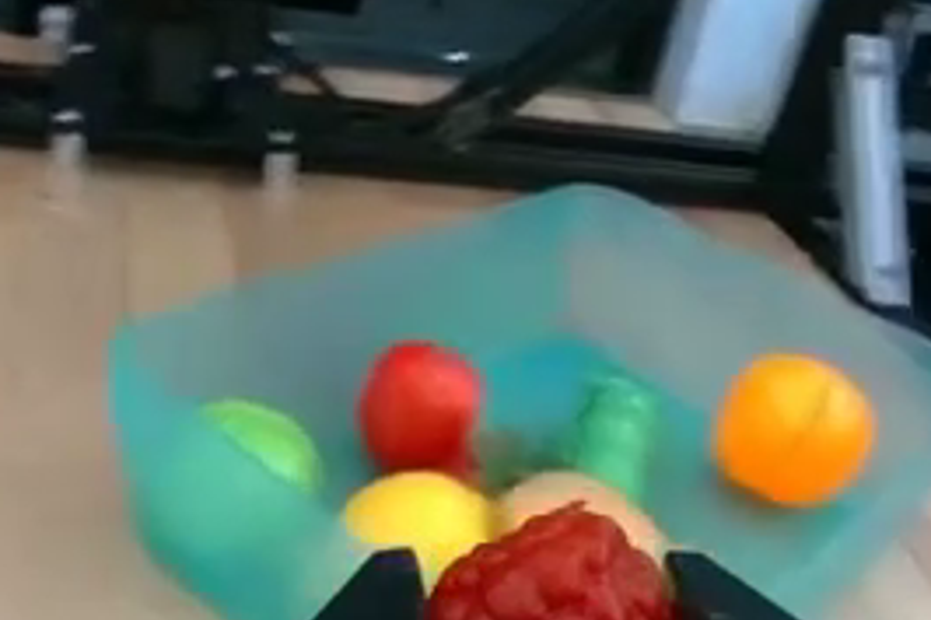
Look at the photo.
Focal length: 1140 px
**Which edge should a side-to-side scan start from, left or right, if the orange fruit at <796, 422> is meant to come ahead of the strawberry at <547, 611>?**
right

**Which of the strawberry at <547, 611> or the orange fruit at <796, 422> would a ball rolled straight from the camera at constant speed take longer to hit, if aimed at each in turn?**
the orange fruit

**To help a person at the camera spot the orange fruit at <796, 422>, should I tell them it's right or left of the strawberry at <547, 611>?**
right

